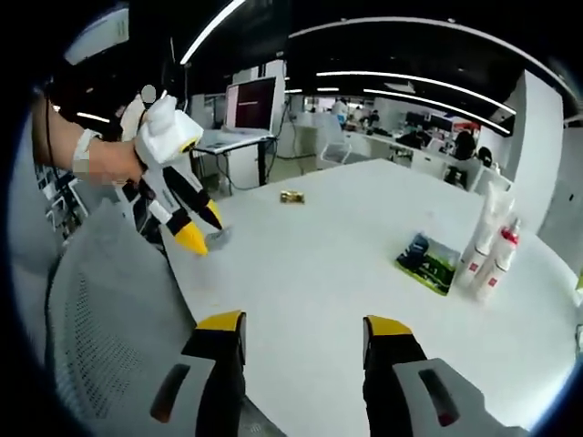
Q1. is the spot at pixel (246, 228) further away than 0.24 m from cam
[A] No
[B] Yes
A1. B

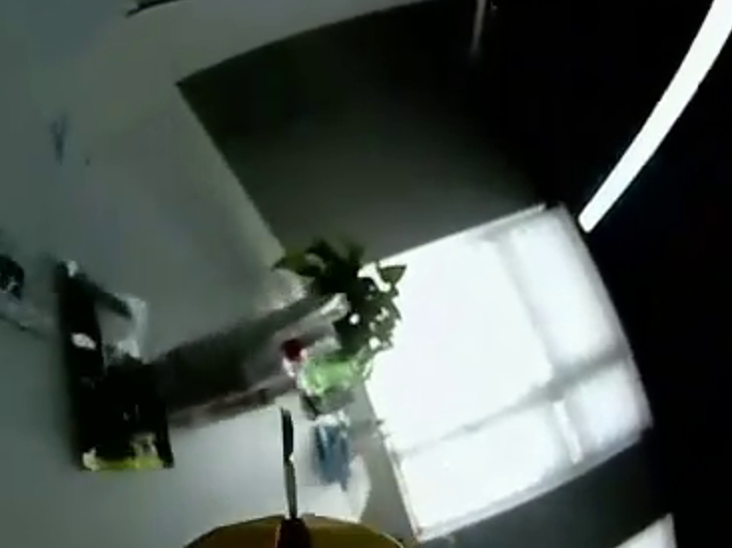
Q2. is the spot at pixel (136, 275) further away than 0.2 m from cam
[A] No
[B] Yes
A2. B

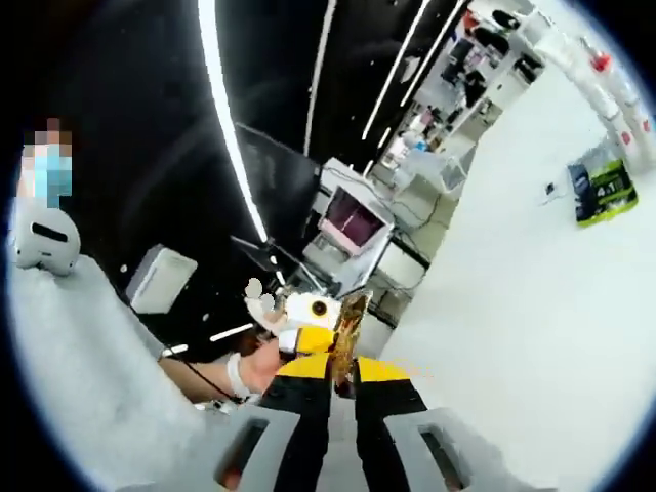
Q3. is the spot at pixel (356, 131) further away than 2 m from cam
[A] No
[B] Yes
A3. B

